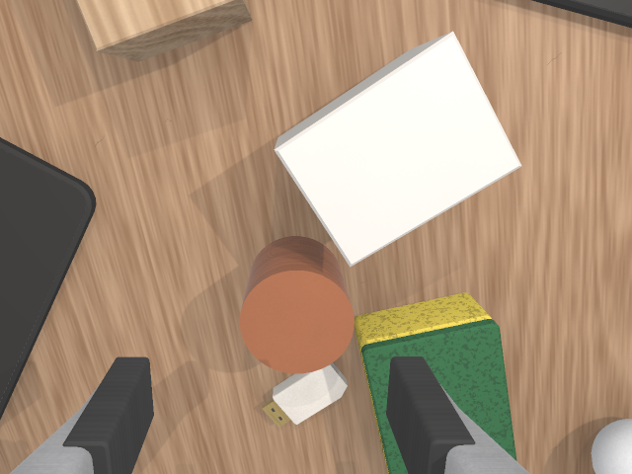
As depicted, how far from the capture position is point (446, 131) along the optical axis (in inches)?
5.79

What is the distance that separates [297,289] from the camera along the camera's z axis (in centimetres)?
17.0

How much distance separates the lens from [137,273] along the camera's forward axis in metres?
0.211

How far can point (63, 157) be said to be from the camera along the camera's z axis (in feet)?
0.636

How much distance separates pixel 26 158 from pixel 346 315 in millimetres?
150

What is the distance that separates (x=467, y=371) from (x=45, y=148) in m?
0.205

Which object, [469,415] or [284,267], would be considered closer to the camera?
[284,267]

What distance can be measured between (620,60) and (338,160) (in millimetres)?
134

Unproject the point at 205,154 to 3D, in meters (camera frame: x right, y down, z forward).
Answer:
(-0.049, -0.036, 0.197)

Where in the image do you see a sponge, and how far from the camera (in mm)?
[450, 355], 193 mm

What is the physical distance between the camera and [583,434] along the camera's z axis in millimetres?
249

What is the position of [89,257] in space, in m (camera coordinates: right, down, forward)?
(-0.107, 0.010, 0.207)

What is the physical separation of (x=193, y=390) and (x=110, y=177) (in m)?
0.115

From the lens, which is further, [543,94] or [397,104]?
[543,94]

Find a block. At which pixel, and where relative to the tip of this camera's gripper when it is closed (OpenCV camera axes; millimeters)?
(398, 149), offset (38, -66, 31)

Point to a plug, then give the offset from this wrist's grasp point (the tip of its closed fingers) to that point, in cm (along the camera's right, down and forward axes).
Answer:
(305,395), offset (0.6, 3.9, 10.8)

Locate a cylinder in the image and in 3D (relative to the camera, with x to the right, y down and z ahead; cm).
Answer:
(296, 307), at (-0.8, 2.7, 17.2)

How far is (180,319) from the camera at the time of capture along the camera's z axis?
0.719ft

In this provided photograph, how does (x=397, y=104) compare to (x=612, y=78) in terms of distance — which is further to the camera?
(x=612, y=78)

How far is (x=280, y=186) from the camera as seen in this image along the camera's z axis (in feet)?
0.666

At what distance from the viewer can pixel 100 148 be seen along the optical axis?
194 mm
